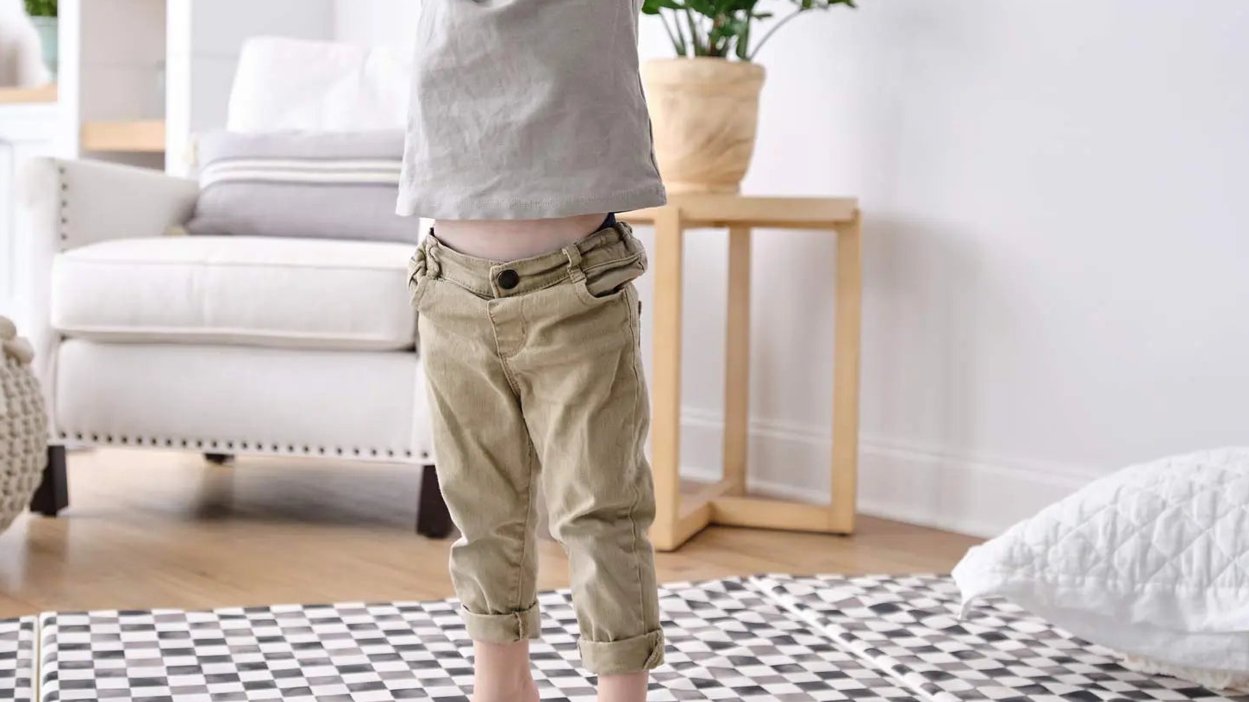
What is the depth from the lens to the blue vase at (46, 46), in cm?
423.8
